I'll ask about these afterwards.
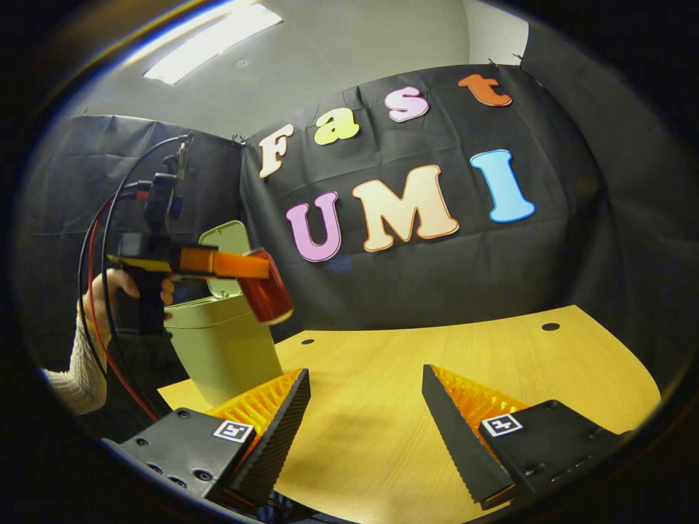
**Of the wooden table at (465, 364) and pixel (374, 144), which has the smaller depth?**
the wooden table at (465, 364)

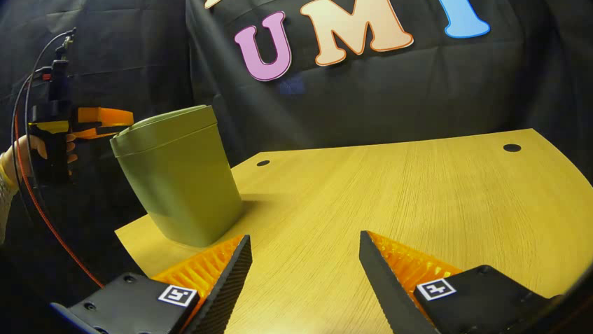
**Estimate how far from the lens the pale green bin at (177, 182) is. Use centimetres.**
34.0 centimetres

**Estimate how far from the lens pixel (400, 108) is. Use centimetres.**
66.7 centimetres

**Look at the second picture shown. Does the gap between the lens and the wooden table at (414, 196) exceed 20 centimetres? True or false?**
true

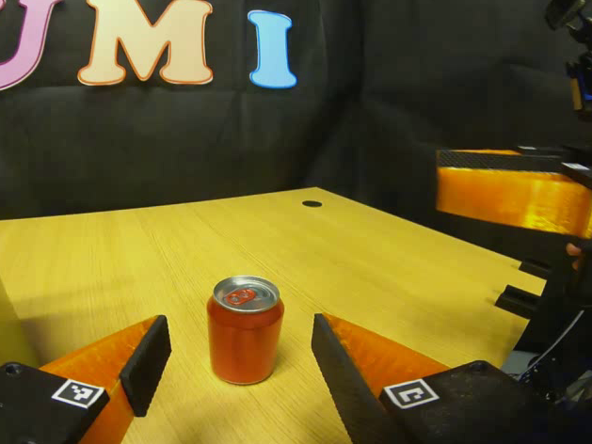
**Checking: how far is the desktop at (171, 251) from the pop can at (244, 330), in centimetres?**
31.2 centimetres

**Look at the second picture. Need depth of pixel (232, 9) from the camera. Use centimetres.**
81.6 centimetres

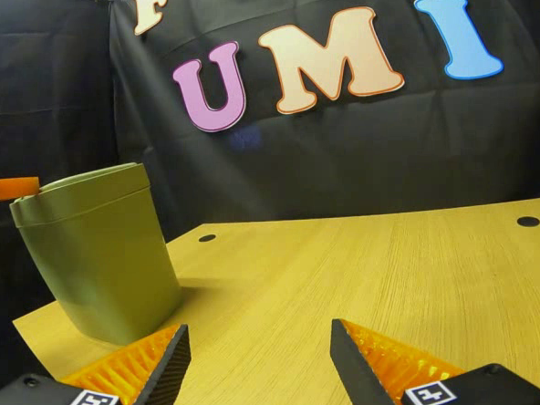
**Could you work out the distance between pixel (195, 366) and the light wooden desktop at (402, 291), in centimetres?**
28.5 centimetres

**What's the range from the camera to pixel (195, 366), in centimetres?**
28.8 centimetres

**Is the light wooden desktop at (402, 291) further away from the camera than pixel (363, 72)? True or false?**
false

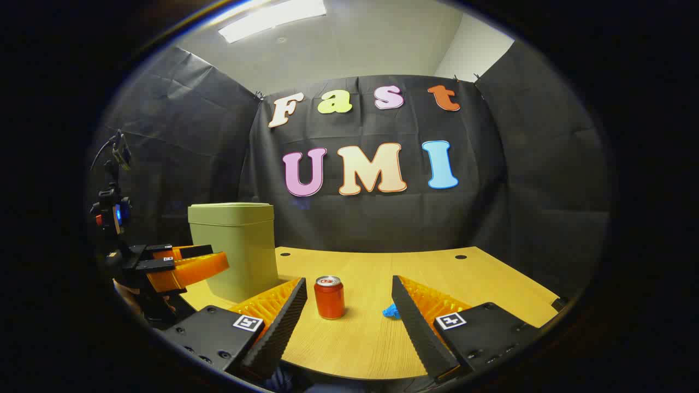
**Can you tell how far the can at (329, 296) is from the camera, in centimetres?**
29.2 centimetres

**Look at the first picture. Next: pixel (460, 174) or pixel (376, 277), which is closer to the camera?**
pixel (460, 174)

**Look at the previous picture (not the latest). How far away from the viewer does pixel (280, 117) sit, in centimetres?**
81.2 centimetres

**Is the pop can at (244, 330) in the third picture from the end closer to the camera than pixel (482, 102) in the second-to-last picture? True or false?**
true

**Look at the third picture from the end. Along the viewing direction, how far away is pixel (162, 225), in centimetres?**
54.5 centimetres

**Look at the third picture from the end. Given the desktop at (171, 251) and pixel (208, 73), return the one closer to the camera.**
the desktop at (171, 251)

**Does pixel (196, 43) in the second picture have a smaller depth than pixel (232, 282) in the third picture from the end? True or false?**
false

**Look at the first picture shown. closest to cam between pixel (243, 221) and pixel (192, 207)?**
pixel (192, 207)

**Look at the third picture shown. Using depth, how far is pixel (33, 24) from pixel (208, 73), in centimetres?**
47.2 centimetres

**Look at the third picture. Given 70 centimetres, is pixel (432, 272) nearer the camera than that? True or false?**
true

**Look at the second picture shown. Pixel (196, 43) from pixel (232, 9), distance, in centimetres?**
29.6 centimetres

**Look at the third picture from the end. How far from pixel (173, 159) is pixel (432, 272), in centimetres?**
61.1 centimetres

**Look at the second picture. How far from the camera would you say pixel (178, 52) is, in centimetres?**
96.9 centimetres

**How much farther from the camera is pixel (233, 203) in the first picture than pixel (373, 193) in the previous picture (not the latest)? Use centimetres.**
48.0 centimetres

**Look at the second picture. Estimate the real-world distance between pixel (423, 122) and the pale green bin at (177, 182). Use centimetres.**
70.0 centimetres

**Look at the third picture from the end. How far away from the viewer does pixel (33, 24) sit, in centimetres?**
29.6 centimetres

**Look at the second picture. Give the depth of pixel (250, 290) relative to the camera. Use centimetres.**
25.5 centimetres

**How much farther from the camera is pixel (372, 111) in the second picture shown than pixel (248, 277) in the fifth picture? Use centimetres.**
38.8 centimetres

